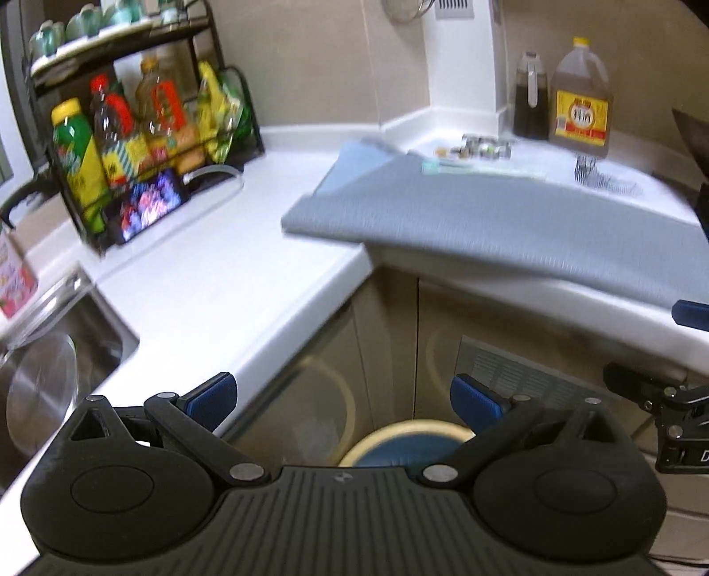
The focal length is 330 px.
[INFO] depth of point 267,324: 274 mm
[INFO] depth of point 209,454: 68 mm
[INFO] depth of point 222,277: 342 mm
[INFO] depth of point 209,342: 269 mm
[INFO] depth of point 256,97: 597 mm
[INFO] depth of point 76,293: 412 mm
